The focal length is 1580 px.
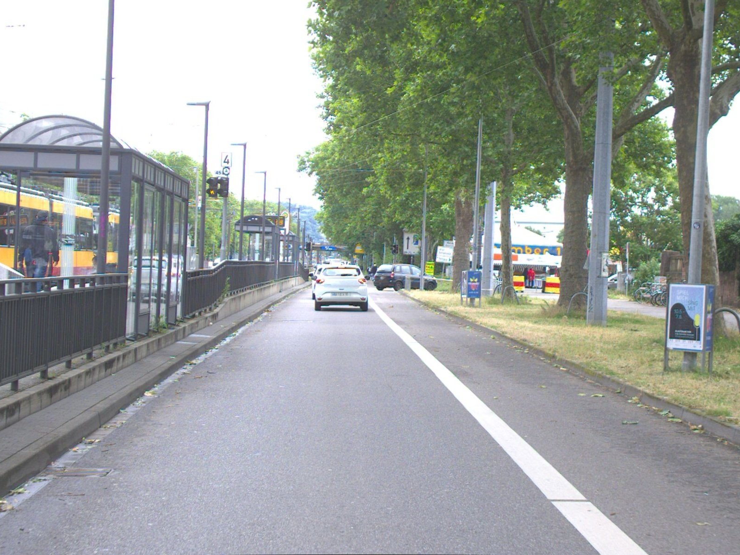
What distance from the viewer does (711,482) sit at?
1153cm

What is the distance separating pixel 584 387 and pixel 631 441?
6.28m

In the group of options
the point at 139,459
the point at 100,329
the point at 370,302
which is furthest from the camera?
the point at 370,302

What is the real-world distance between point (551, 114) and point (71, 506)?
4264cm

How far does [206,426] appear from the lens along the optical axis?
1496 centimetres

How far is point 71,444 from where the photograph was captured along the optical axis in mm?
12325

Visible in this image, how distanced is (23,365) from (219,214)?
21715 millimetres

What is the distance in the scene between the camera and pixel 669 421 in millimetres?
16099

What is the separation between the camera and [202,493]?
10742 mm

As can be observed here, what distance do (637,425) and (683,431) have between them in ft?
2.18

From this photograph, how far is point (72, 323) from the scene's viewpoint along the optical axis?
1570 cm

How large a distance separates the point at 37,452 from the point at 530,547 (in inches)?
174

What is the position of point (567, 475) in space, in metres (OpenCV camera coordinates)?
(1.46, 1.45, 11.77)

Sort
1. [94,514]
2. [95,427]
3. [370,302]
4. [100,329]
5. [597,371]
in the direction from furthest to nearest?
[370,302] > [597,371] > [100,329] > [95,427] > [94,514]

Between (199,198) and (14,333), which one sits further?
(199,198)

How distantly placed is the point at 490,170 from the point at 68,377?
49670 mm

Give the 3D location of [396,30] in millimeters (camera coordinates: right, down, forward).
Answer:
(474, -4382, 28328)

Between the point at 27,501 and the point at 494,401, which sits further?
the point at 494,401

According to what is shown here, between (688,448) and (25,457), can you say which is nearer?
(25,457)

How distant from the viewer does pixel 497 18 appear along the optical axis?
33511mm

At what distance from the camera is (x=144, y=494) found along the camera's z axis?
10617 millimetres

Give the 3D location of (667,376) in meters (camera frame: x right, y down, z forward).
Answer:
(3.95, 1.31, 21.13)

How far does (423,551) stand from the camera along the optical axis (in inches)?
336
